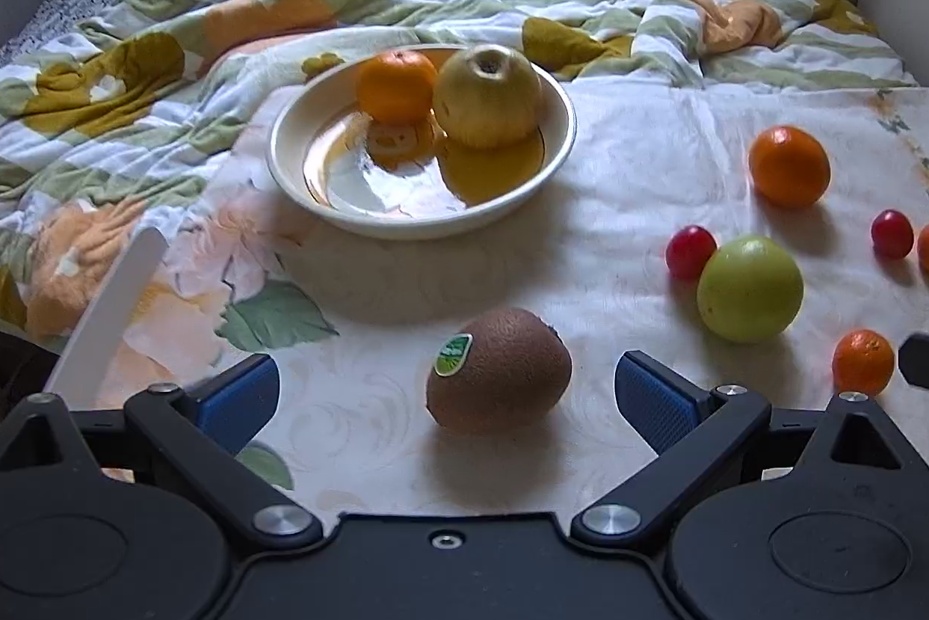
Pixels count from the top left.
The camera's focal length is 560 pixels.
If the brown kiwi stays put, which way does the shallow ceramic bowl at x=327, y=96 go to reach it, right or left? Right.
The green round fruit at x=751, y=285 is fixed in place; which horizontal direction should the shallow ceramic bowl at x=327, y=96 be shifted to reach it? Right.
Do you think the brown kiwi is narrow enough for the gripper fingers if they open to 2.5 cm? Return a boolean. False
